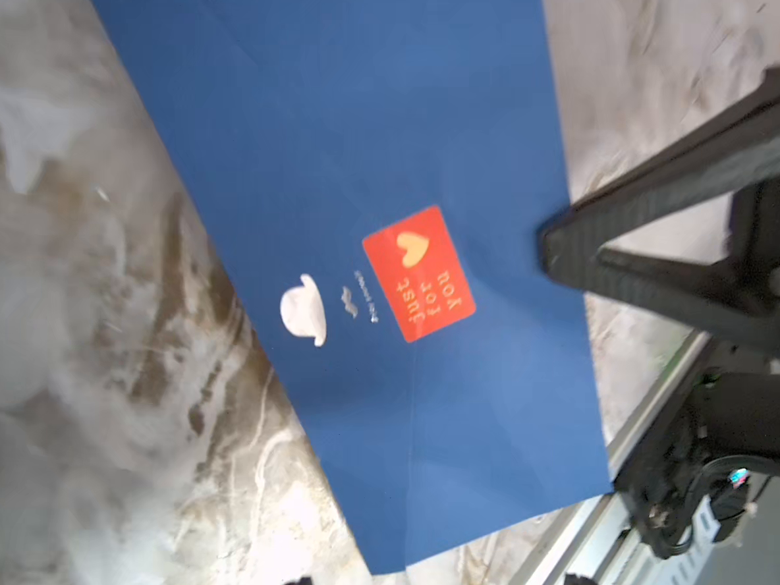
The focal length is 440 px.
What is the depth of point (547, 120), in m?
0.123
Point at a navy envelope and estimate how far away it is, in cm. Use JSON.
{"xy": [340, 72], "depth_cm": 11.6}
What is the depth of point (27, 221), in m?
0.131
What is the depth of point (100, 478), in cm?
14.0
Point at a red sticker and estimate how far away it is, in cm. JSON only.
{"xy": [410, 250], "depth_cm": 13.5}
